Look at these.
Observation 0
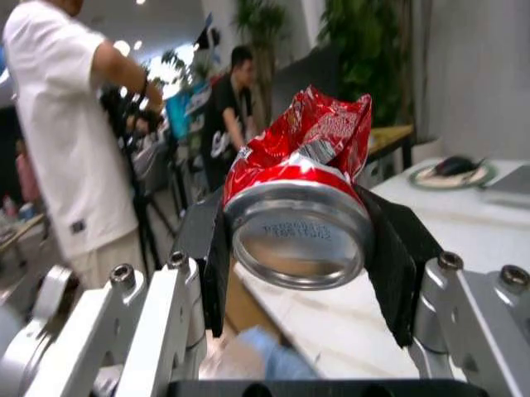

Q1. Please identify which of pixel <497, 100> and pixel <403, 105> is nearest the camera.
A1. Pixel <497, 100>

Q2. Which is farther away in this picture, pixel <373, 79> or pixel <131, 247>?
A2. Pixel <373, 79>

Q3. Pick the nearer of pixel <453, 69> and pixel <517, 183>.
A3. Pixel <517, 183>

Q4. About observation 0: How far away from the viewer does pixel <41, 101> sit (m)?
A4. 0.86 metres

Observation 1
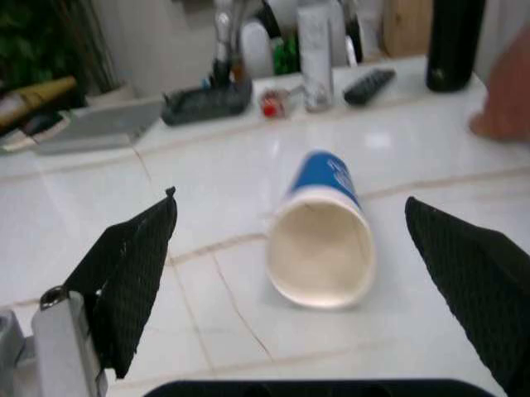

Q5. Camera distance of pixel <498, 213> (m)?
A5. 0.30 metres

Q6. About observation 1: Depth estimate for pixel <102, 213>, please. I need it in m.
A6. 0.50 metres

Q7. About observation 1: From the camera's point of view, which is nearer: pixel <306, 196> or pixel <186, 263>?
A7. Pixel <306, 196>

